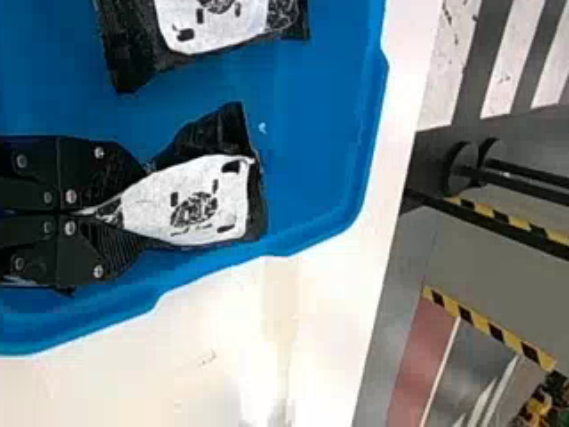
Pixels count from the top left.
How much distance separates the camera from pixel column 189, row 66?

24 centimetres

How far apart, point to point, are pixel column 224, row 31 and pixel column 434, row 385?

420 centimetres

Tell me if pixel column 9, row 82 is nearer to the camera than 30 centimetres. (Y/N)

Y

